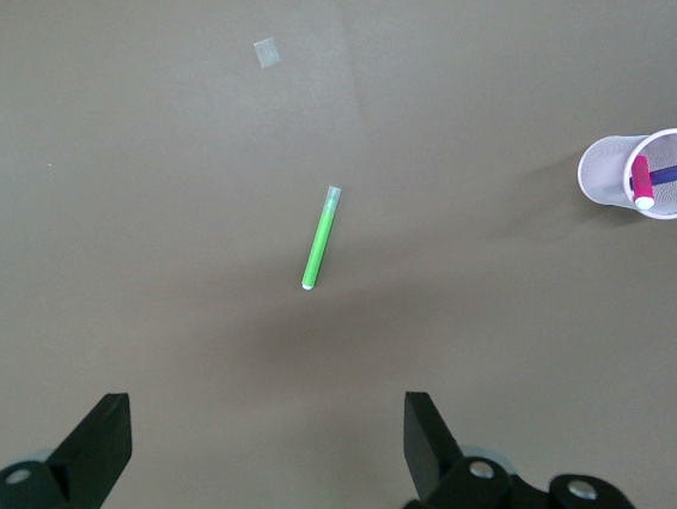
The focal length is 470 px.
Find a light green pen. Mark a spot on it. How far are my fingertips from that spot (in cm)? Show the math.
Where the fingertips would meet: pixel (268, 402), depth ≈ 16.4 cm
Light green pen: pixel (319, 243), depth ≈ 56.8 cm
Ahead = object depth − fingertip depth = 56.8 − 16.4 = 40.4 cm
Right of the fingertips ≈ 3.7 cm
Down from the fingertips ≈ -4.2 cm
Distance = √(ahead² + right² + down²) = √(40.4² + 3.7² + (-4.2)²) = 40.8 cm
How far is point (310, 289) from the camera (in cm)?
58.4
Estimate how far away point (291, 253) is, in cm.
58.0
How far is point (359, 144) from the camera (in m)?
0.555
